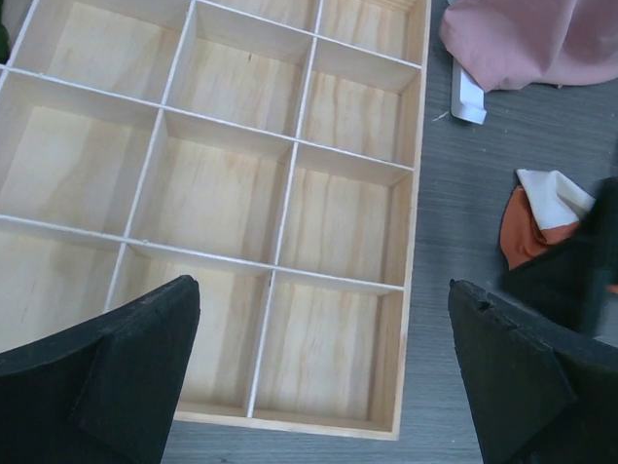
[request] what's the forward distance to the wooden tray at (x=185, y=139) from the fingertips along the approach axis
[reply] 0.215 metres
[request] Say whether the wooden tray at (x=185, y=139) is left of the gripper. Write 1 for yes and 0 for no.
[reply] 1
